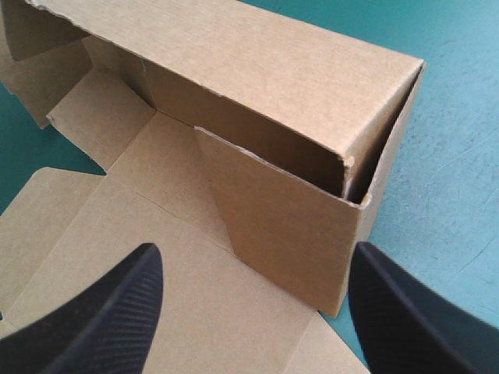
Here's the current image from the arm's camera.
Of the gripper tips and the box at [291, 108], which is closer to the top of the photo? the box at [291, 108]
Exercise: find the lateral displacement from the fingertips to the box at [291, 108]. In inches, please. 0.7 in right
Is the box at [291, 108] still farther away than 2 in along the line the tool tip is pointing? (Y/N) Y
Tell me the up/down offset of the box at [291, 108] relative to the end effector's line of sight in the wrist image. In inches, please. 1.4 in up
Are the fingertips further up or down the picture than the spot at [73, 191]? down
